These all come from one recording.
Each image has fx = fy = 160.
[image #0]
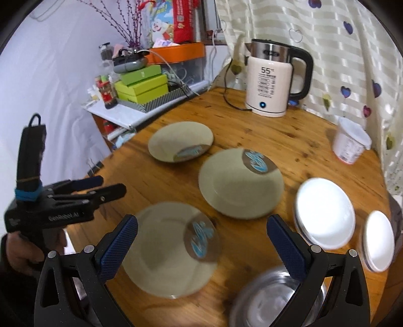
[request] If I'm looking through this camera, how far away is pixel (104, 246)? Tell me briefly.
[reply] Looks like 7 cm.
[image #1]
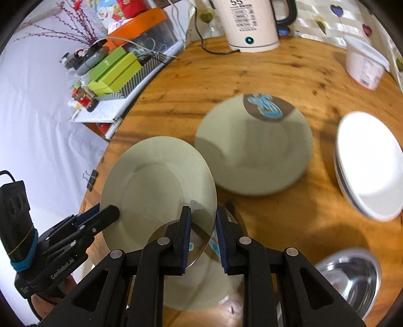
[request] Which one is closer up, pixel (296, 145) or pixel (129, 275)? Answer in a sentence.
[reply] Pixel (129, 275) is in front.
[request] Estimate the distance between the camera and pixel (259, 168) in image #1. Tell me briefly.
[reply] Estimated at 17 cm.
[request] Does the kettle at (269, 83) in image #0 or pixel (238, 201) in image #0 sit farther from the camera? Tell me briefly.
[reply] Looks like the kettle at (269, 83) in image #0.
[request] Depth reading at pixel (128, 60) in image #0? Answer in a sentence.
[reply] It's about 44 cm away.
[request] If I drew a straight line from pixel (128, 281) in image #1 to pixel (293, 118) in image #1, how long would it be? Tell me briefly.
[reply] About 23 cm.
